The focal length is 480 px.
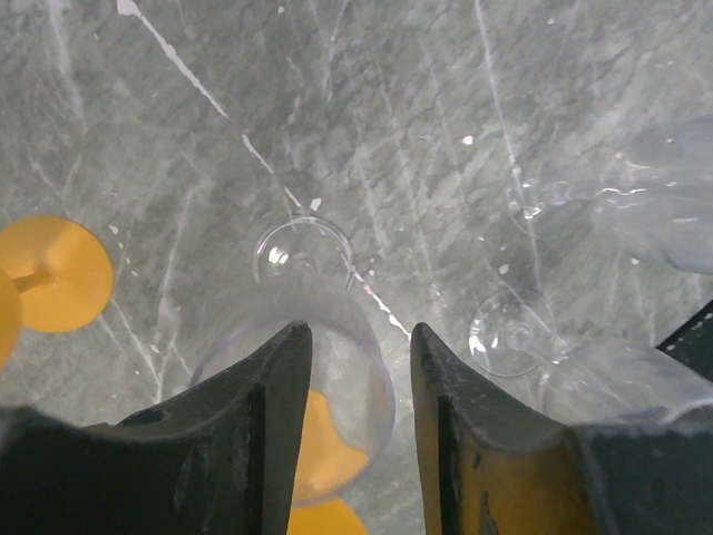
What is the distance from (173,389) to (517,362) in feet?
0.812

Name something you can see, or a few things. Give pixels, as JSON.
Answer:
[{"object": "clear wine glass", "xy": [355, 361]}]

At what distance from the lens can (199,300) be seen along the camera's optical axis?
0.324 m

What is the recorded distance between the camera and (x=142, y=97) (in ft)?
0.985

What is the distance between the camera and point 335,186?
0.321m

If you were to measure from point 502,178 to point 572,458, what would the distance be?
319mm

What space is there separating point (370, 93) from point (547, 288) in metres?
0.188

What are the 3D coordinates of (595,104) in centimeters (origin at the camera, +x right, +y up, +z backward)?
(16.9, 11.5, -33.0)

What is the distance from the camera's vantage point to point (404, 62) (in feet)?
1.025

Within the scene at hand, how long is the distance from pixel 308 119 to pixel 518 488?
29.4 cm

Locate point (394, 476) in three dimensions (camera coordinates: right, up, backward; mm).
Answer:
(29, -158, -361)

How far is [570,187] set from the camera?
338mm

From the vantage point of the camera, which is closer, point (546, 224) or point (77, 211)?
point (77, 211)

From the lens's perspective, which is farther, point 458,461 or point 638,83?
point 638,83

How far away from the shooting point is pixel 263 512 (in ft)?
0.291

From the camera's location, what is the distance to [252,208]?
318 mm

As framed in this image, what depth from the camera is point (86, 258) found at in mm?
310
